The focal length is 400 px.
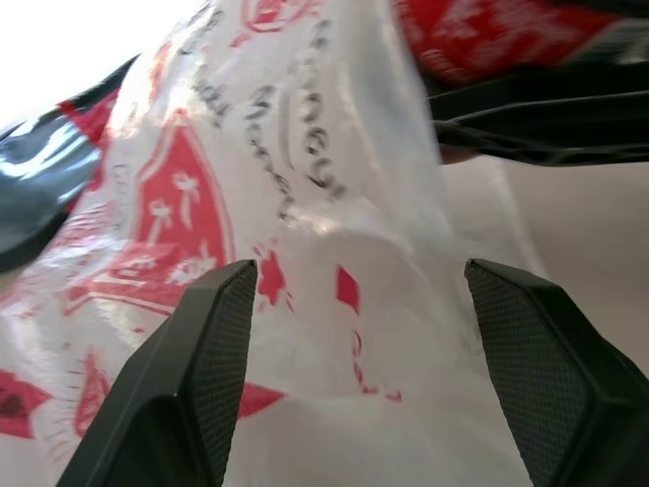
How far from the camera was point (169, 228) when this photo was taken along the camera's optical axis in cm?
19.5

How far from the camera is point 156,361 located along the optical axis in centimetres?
6.2

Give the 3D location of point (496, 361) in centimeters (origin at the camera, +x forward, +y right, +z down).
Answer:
(8.5, 3.7, 2.5)

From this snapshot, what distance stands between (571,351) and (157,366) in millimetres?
65

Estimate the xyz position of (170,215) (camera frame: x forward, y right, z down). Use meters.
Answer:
(0.194, -0.075, -0.015)

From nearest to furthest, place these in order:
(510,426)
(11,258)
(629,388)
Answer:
(629,388) → (510,426) → (11,258)

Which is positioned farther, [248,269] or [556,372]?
[248,269]

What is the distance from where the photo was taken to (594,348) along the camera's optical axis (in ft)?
0.207

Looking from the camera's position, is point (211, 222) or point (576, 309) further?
point (211, 222)

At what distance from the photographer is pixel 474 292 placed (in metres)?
0.097

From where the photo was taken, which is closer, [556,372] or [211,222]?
[556,372]

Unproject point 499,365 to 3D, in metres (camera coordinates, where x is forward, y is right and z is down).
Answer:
(0.083, 0.037, 0.025)

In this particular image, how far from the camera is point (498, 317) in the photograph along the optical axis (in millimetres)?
84

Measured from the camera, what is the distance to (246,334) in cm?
9.2

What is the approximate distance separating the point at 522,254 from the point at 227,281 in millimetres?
176

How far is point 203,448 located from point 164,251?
14.7cm

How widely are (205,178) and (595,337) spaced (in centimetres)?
14.9

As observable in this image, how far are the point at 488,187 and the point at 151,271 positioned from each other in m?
0.192

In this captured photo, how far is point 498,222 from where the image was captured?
222 mm

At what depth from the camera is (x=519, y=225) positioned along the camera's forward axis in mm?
218

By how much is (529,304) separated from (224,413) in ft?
0.196

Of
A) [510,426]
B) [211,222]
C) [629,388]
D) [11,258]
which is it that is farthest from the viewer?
[11,258]

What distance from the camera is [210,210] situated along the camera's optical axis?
0.175 metres
